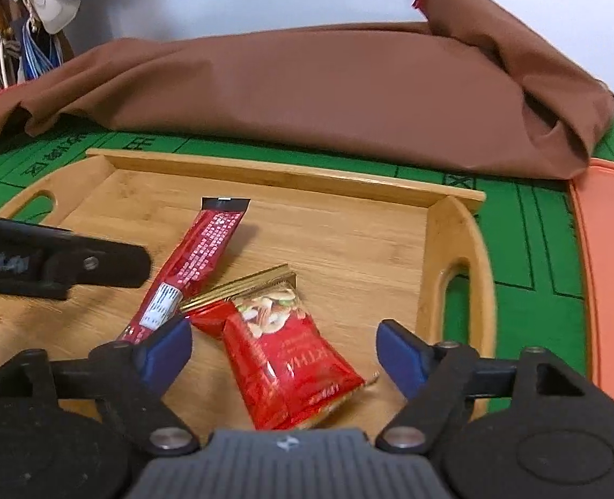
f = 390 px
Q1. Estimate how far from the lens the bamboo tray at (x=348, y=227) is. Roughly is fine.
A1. approx. 28cm

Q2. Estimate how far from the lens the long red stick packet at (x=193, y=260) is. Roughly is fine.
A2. approx. 23cm

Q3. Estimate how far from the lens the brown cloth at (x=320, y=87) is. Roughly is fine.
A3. approx. 39cm

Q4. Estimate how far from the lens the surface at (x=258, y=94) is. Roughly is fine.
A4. approx. 39cm

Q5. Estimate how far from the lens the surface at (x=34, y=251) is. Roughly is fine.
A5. approx. 10cm

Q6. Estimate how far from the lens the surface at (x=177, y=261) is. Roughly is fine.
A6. approx. 23cm

